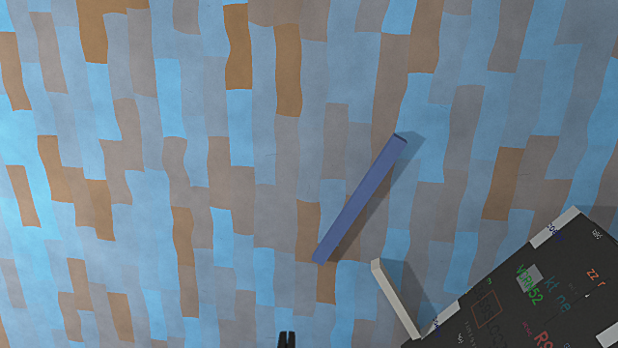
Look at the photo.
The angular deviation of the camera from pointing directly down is 24°.
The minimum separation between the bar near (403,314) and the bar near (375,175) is 1.6 in.
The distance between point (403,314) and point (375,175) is 6.2 in.
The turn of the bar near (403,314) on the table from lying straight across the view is 60°.
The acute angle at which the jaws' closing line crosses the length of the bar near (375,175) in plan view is 61°.
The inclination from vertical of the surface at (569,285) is 0°.
